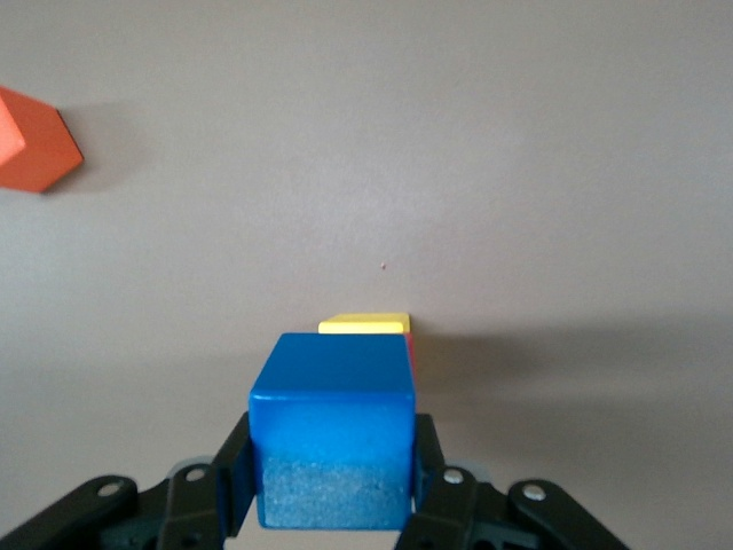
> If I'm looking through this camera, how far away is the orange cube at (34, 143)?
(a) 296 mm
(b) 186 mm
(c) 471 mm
(a) 296 mm
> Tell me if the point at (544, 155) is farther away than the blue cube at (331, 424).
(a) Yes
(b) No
(a) Yes
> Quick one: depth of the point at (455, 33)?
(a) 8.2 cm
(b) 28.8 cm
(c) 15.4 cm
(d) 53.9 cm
(b) 28.8 cm
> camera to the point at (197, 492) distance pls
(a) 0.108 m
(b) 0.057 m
(a) 0.108 m
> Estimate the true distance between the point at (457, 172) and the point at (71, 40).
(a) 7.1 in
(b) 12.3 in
(b) 12.3 in
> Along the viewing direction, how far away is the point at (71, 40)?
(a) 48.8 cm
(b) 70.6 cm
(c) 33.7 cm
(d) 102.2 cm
(c) 33.7 cm
